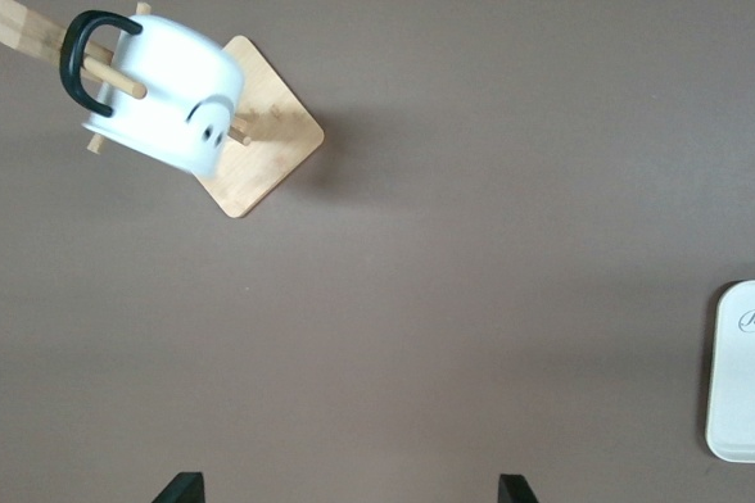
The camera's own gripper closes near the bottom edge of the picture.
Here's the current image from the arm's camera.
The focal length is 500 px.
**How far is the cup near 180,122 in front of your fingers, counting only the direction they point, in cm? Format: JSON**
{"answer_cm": 18.8}

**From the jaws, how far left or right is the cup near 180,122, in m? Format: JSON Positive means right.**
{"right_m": -0.128}

